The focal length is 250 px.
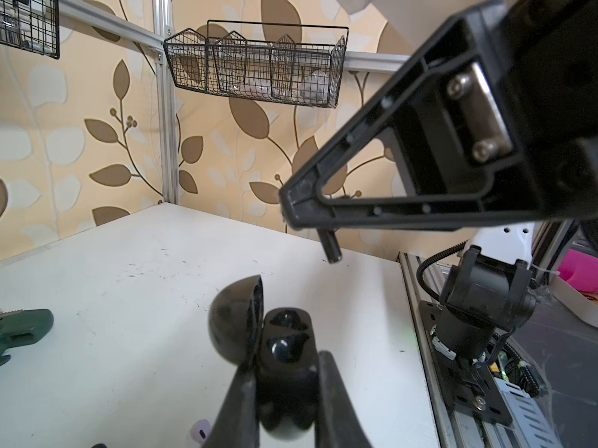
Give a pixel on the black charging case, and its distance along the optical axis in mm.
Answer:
(286, 349), 89 mm

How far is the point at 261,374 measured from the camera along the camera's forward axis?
0.260 ft

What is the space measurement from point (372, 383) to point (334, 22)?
0.660 meters

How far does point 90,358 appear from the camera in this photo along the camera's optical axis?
0.288m

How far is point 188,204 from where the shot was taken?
83.1 cm

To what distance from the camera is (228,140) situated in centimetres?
72.8

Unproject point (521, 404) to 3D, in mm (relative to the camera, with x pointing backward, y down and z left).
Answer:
(-327, 211, -277)

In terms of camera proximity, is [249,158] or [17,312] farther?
[249,158]

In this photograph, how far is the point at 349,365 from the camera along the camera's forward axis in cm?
34.0

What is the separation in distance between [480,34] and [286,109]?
632 millimetres

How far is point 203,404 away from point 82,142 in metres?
0.581

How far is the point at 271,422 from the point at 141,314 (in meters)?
0.366

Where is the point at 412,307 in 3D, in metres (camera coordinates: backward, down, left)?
(-0.479, 0.146, -0.211)

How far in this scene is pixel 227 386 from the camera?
287 mm

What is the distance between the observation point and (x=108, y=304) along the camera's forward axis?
36.7 cm

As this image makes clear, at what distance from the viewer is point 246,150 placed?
2.375ft

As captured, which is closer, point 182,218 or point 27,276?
point 27,276

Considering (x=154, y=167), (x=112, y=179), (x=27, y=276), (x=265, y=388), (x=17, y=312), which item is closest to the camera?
(x=265, y=388)
